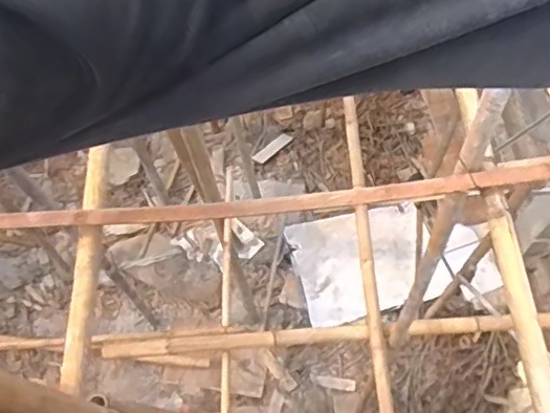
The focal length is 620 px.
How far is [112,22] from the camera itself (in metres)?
0.190

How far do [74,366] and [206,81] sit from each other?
52.17 inches

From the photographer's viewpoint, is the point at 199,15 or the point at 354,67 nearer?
the point at 199,15

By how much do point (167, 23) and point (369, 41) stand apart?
72 millimetres

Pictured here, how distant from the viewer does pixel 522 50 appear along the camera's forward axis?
0.758 ft

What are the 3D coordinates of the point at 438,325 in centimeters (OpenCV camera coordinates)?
(72.9, 52.3, 283.1)

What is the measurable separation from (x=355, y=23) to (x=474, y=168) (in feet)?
4.334

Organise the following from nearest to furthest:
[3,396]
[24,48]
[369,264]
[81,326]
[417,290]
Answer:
[24,48]
[3,396]
[81,326]
[417,290]
[369,264]

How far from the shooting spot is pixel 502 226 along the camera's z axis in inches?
57.11

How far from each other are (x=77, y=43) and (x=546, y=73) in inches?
7.07

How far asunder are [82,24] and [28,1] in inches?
0.65

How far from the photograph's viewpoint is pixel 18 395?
39.51 inches

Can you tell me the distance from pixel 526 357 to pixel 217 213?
74.5cm

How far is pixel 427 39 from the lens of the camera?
8.52 inches

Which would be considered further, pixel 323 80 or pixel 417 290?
pixel 417 290

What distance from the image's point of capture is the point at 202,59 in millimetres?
214

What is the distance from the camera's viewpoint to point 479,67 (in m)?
0.241

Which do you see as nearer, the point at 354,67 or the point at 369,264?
the point at 354,67

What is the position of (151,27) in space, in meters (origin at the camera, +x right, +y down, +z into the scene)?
(-0.040, -0.058, 0.196)

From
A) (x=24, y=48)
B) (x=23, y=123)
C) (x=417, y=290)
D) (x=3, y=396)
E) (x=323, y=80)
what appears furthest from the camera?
(x=417, y=290)

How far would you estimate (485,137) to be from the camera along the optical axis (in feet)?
4.463

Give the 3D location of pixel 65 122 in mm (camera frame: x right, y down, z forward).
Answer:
(-74, -30, 217)

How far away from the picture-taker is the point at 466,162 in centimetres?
145.7
